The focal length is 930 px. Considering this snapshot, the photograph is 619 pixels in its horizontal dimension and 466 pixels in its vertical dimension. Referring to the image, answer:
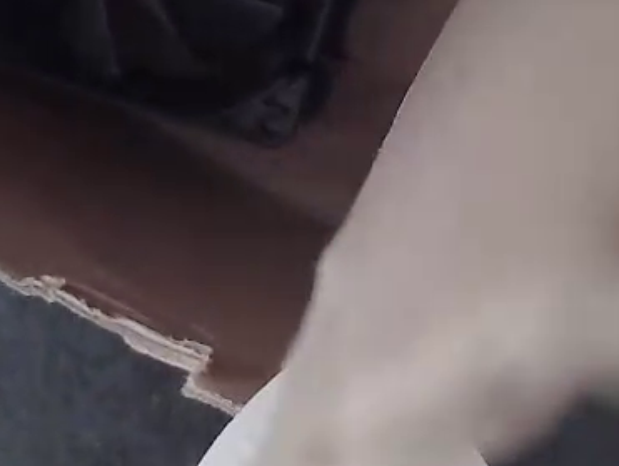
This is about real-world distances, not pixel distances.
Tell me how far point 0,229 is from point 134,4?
65 millimetres

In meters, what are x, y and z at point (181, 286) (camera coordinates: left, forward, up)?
(0.022, 0.158, -0.009)

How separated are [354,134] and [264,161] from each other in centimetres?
2.2

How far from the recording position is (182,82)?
0.648ft

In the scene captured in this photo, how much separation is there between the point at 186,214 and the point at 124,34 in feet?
0.13

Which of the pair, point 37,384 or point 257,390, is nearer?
point 257,390

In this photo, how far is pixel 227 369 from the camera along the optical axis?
0.14 m

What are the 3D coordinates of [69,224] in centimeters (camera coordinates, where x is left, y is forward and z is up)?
(4.3, 15.9, 0.1)

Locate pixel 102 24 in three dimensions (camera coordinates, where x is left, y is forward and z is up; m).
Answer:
(0.043, 0.184, 0.043)

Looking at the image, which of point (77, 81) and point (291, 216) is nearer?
point (77, 81)

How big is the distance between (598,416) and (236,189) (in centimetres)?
10.6

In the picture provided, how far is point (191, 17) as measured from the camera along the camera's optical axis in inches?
7.43

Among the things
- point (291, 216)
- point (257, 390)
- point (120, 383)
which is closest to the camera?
point (257, 390)

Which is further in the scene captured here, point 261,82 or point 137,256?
point 261,82

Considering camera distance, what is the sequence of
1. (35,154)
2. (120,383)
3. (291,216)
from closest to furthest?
1. (35,154)
2. (291,216)
3. (120,383)

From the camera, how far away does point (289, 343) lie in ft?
0.51

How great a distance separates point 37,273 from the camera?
0.462 ft

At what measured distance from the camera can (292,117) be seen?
184mm

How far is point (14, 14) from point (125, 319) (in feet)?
0.28

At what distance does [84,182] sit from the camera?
176 millimetres

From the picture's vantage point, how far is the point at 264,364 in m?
0.15

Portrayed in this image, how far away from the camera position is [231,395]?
139 millimetres

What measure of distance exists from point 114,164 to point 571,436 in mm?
131
